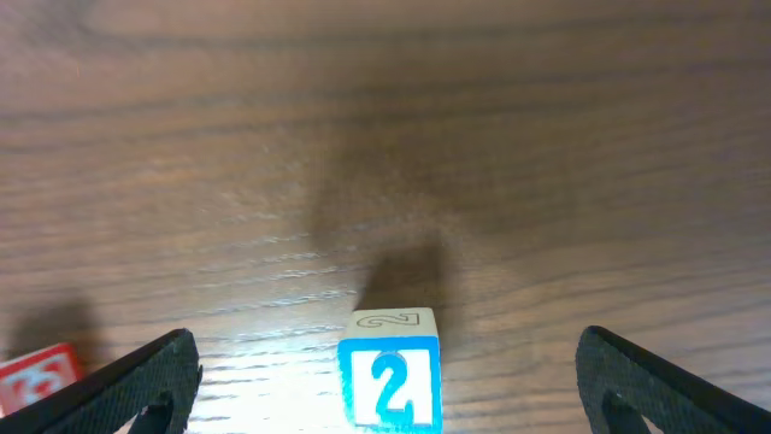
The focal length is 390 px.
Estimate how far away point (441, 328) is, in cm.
14.0
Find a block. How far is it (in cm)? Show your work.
Pixel: (389, 344)
Edge pixels: (341, 373), (438, 369)
Size in the image = sqrt((438 - 341)^2 + (373 - 369)^2) = 97 px
Real size: about 2.8 cm
Distance = focal length * real size / size in the image = 390 * 2.8 / 97 = 11.3 cm
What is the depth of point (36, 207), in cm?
14.9
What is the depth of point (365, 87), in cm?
13.9
